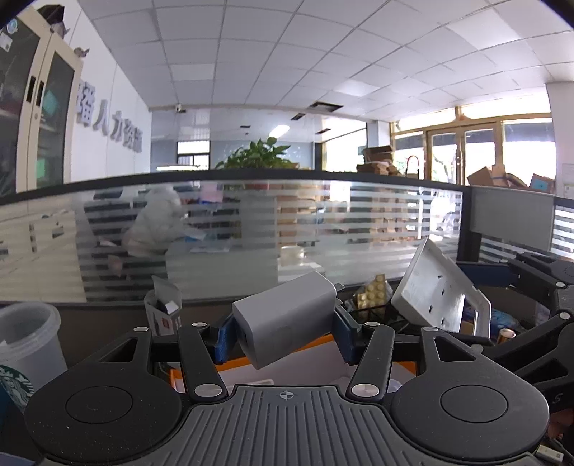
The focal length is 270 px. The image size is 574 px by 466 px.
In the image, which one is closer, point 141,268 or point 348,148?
point 141,268

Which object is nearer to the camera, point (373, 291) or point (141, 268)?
point (141, 268)

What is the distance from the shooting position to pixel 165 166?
14.231 feet

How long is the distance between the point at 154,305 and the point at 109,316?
0.112 m

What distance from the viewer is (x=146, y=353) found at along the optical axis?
0.235ft

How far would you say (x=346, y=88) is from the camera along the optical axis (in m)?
3.493

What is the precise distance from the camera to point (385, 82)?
305.3cm

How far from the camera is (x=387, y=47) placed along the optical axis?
207.9 cm

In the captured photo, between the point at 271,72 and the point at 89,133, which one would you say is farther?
the point at 271,72

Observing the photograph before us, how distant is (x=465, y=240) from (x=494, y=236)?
0.089 m

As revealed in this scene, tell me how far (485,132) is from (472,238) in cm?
401.4

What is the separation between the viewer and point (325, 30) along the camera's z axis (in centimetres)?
190.9

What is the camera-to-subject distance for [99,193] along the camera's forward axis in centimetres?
34.7

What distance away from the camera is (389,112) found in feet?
14.480

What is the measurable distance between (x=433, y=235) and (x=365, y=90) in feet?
12.656

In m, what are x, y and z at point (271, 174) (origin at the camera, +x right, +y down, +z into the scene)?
(-0.027, -0.117, 0.421)

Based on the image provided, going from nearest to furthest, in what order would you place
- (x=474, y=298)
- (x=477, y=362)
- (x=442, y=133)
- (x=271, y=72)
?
(x=477, y=362) < (x=474, y=298) < (x=271, y=72) < (x=442, y=133)

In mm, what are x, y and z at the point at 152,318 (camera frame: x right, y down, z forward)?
(-213, 111, 373)

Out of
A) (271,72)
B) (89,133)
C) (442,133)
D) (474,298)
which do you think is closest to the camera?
(474,298)

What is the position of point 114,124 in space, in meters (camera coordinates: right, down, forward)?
(-1.958, -1.395, 2.325)

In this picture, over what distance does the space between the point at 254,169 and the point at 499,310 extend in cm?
62.4

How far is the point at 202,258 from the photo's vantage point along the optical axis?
420mm

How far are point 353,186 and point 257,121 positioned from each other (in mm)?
4839
